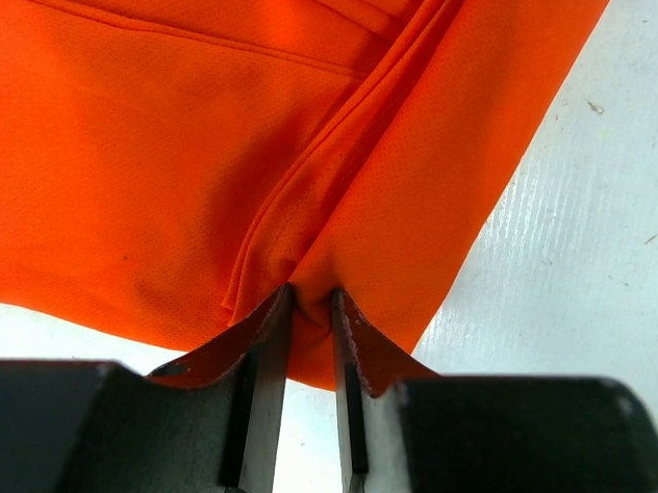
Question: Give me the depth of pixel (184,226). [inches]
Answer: 5.8 inches

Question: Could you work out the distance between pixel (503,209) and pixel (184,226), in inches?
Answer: 4.7 inches

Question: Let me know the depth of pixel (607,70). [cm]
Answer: 14.1 centimetres

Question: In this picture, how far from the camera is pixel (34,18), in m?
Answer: 0.126 metres

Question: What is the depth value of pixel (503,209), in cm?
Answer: 15.5 centimetres

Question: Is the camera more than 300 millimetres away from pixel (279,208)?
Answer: no

